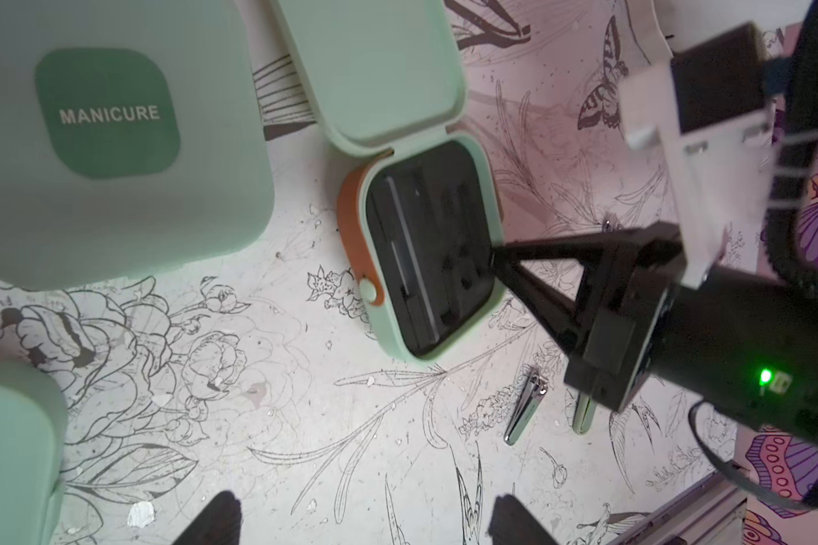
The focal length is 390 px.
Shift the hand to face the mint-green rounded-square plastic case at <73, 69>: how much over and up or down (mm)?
Left: 98 mm, up: 93 mm

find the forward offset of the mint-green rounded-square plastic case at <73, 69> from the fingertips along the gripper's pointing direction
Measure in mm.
86 mm

